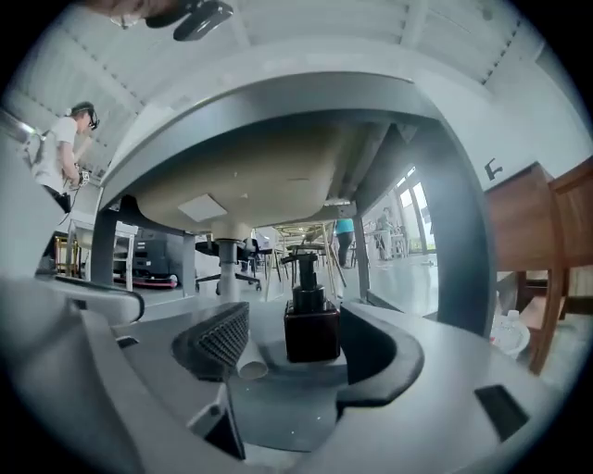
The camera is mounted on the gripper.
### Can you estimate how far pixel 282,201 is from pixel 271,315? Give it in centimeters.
29.5 cm

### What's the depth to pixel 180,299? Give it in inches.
15.7 in

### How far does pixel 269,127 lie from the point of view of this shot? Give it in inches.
4.1 in

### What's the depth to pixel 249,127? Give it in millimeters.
103 mm

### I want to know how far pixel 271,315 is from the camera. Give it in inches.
13.6 in

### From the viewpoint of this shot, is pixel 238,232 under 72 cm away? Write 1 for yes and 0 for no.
1

